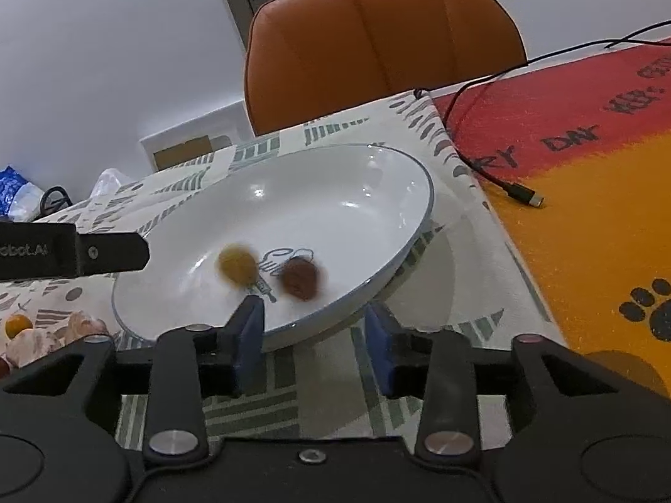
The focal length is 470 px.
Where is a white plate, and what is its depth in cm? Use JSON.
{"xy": [349, 207], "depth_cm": 32.5}
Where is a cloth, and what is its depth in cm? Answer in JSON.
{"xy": [464, 278], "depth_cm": 23.1}
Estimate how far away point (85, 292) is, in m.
0.36
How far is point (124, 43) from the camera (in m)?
1.67
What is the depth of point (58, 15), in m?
1.60
